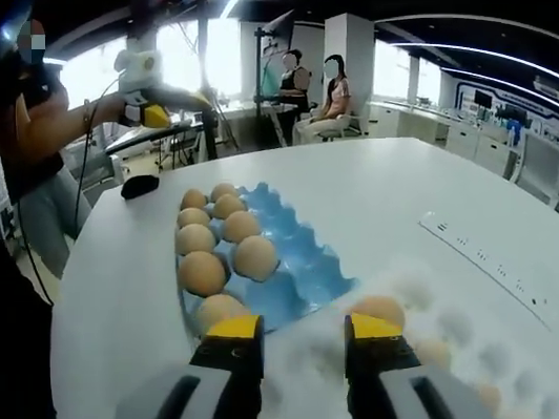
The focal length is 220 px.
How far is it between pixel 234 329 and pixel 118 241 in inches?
12.12

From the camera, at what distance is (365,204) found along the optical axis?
34.3 centimetres

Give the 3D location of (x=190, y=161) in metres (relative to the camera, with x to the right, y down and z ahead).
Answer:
(-0.893, -0.476, 2.044)

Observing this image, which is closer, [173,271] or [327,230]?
[173,271]

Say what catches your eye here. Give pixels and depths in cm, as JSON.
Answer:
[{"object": "white tray", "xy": [459, 359], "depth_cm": 9.0}, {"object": "blue egg tray", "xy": [295, 269], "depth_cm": 20.1}, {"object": "white desk", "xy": [406, 190], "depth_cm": 38.1}]

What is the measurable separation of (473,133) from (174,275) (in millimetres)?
2641

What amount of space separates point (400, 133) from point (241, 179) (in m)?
2.886

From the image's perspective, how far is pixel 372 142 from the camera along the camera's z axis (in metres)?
0.695

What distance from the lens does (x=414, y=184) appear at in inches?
15.96

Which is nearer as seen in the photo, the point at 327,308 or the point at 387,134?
the point at 327,308

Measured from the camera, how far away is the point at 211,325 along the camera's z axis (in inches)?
5.24

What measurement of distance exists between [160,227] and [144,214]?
0.071 meters

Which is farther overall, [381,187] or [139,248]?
[381,187]

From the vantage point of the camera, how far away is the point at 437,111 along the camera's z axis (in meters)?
3.676

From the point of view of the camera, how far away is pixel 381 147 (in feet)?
2.122

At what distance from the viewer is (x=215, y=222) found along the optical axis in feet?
0.814

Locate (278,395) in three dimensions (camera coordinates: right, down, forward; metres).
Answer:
(-0.004, 0.112, 0.099)

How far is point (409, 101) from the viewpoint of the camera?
4737mm
